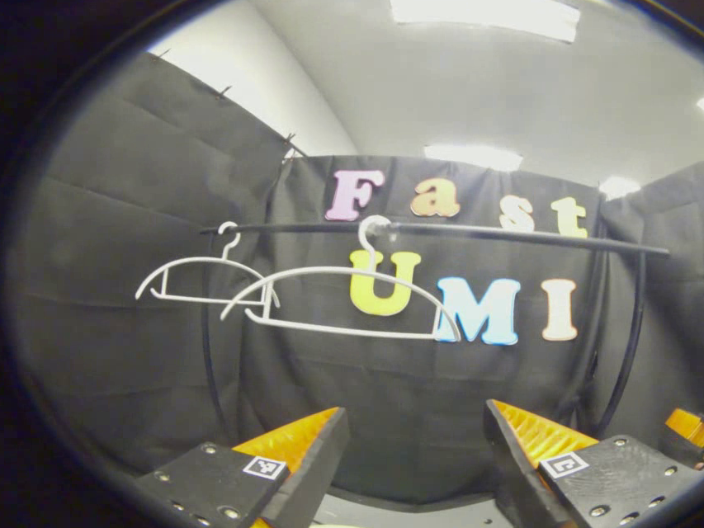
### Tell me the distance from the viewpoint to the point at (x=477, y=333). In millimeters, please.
Its depth is about 1030 mm.

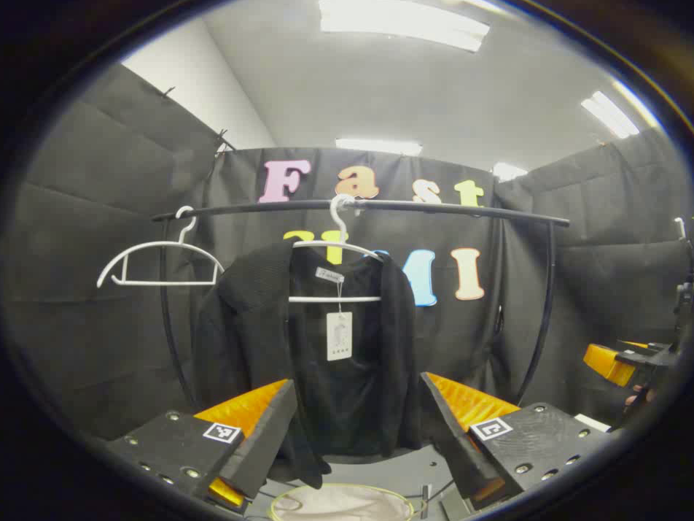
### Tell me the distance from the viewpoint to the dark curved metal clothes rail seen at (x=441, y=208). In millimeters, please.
Its depth is about 398 mm.

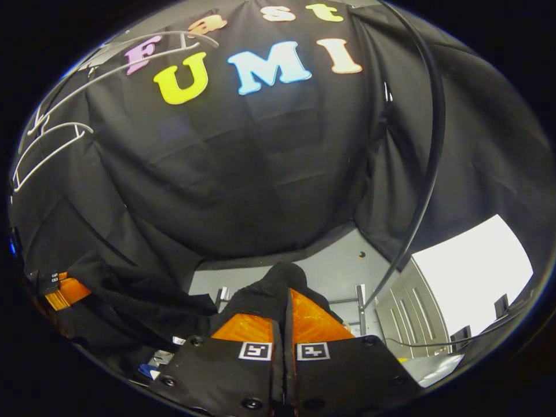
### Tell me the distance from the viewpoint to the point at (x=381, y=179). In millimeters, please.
Its depth is about 1078 mm.

